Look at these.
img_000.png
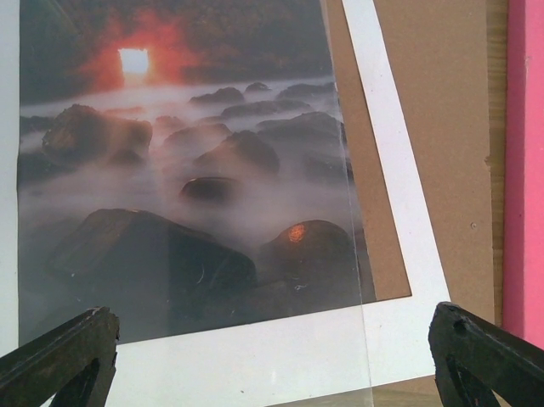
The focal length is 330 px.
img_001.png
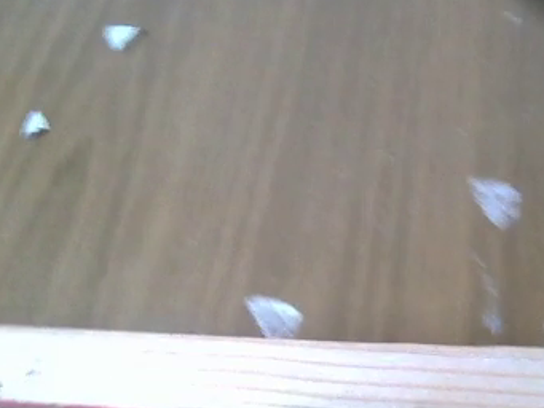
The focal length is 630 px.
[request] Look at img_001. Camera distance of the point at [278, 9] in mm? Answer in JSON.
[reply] {"estimate_mm": 180}
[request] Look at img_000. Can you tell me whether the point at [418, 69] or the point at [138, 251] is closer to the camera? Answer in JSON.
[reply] {"estimate": "point at [138, 251]"}
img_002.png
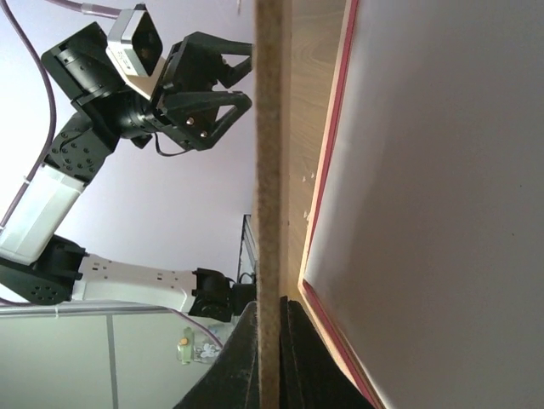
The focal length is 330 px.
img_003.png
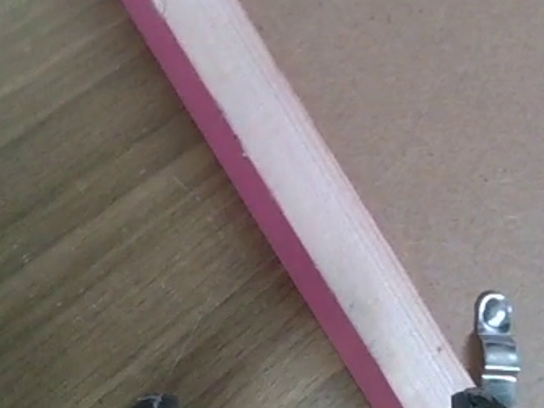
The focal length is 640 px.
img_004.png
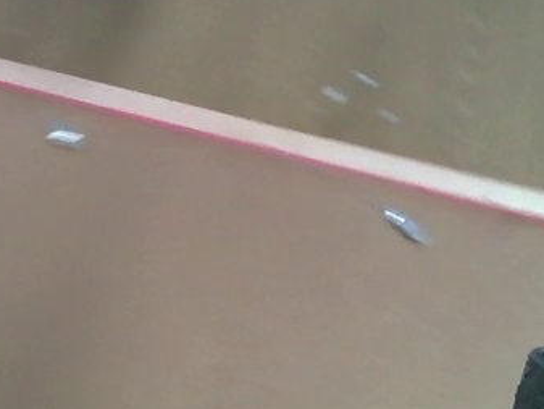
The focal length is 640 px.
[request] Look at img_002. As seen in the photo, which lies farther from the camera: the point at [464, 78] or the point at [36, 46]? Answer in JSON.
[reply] {"estimate": "point at [36, 46]"}
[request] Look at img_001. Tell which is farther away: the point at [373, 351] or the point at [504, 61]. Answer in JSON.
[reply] {"estimate": "point at [504, 61]"}
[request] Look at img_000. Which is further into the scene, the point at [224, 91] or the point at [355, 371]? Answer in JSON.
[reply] {"estimate": "point at [224, 91]"}
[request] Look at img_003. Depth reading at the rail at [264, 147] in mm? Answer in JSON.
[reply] {"estimate_mm": 114}
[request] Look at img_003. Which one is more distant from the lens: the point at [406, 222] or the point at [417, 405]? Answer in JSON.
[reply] {"estimate": "point at [406, 222]"}
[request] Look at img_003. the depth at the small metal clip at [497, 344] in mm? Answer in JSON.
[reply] {"estimate_mm": 127}
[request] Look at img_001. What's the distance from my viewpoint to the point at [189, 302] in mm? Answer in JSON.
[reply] {"estimate_mm": 139}
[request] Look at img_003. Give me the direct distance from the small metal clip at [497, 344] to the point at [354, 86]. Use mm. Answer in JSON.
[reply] {"estimate_mm": 62}
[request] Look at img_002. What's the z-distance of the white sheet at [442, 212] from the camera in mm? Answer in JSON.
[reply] {"estimate_mm": 216}
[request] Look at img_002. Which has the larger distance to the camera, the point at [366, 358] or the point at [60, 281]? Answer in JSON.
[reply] {"estimate": "point at [60, 281]"}
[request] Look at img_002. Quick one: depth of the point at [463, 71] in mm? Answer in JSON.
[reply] {"estimate_mm": 204}
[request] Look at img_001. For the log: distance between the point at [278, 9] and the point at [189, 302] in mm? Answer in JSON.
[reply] {"estimate_mm": 89}
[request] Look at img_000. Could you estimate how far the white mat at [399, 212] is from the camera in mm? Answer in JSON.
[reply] {"estimate_mm": 236}
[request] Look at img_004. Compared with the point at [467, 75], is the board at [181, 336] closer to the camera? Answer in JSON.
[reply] {"estimate": true}
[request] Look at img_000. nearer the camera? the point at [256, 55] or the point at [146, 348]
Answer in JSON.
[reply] {"estimate": "point at [146, 348]"}
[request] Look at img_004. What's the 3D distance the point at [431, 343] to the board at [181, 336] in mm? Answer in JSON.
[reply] {"estimate_mm": 111}
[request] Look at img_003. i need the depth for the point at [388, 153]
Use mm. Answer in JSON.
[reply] {"estimate_mm": 138}
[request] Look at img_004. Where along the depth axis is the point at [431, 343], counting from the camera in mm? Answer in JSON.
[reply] {"estimate_mm": 293}
